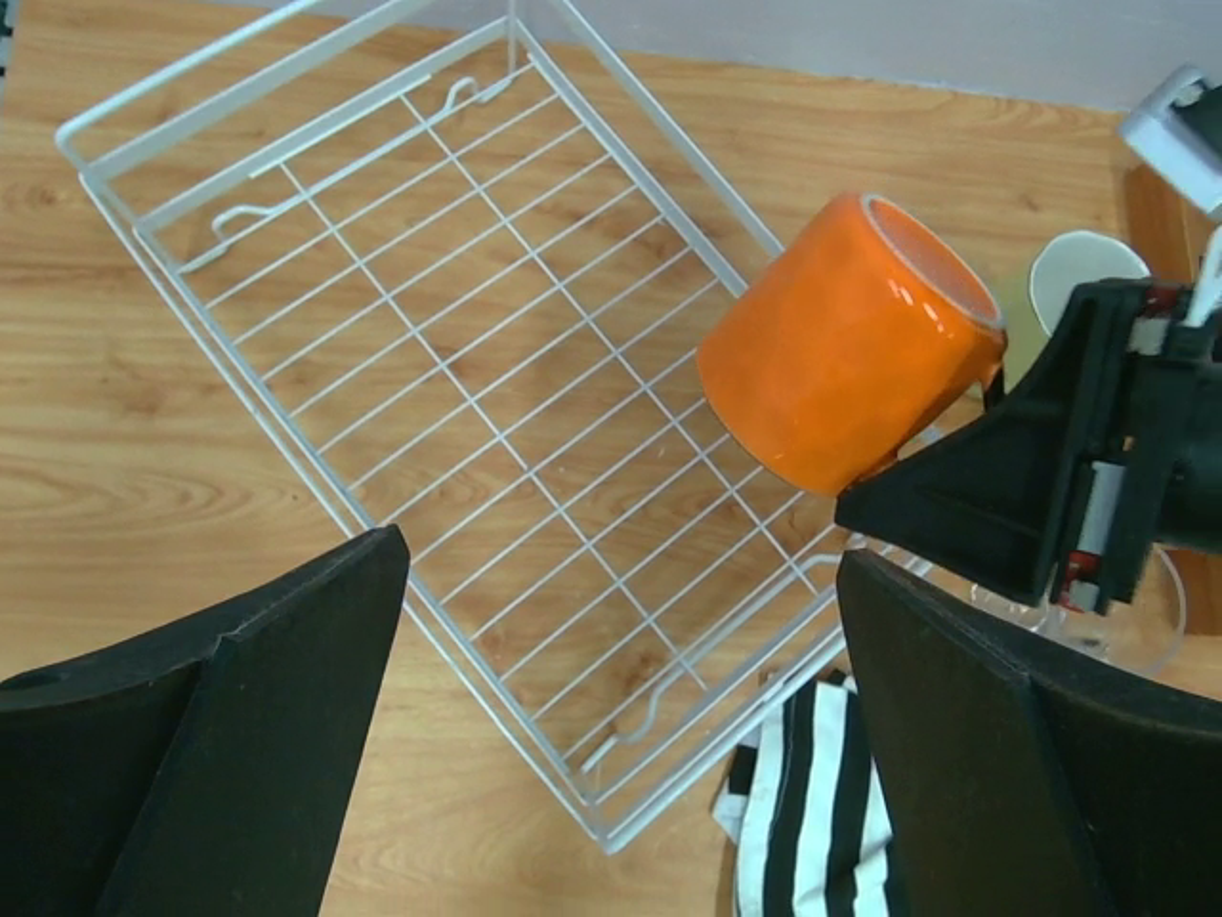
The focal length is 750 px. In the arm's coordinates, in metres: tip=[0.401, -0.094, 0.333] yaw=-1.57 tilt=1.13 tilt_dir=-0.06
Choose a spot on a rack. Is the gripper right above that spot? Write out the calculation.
Rack: pixel (478, 440)
Going straight down, the gripper lands at: (553, 624)
Offset right in the picture ≈ -0.052 m
Offset up in the picture ≈ 0.111 m
Picture right, in the arm's axes = (cos(yaw), sin(yaw)) = (cos(-1.57), sin(-1.57)) = (0.001, -1.000)
Picture up, in the arm's axes = (-sin(yaw), cos(yaw)) = (1.000, 0.001)
Move = offset right × picture right + offset up × picture up = -0.052 × (0.001, -1.000) + 0.111 × (1.000, 0.001) = (0.111, 0.052) m
Goal = tip + move = (0.401, -0.094) + (0.111, 0.052) = (0.512, -0.042) m
Length of the move = √(0.111² + 0.052²) = 0.123 m
Lined up (within 0.02 m)? 0.123 ≥ 0.02, so no
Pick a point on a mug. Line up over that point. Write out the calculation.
Mug: pixel (850, 344)
Going straight down, the gripper lands at: (553, 624)
Offset right in the picture ≈ 0.085 m
Offset up in the picture ≈ 0.084 m
Picture right, in the arm's axes = (cos(yaw), sin(yaw)) = (cos(-1.57), sin(-1.57)) = (0.001, -1.000)
Picture up, in the arm's axes = (-sin(yaw), cos(yaw)) = (1.000, 0.001)
Move = offset right × picture right + offset up × picture up = 0.085 × (0.001, -1.000) + 0.084 × (1.000, 0.001) = (0.084, -0.085) m
Goal = tip + move = (0.401, -0.094) + (0.084, -0.085) = (0.485, -0.179) m
Length of the move = √(0.084² + (-0.085)²) = 0.120 m
Lined up before the move (within 0.02 m)? 0.120 ≥ 0.02, so no
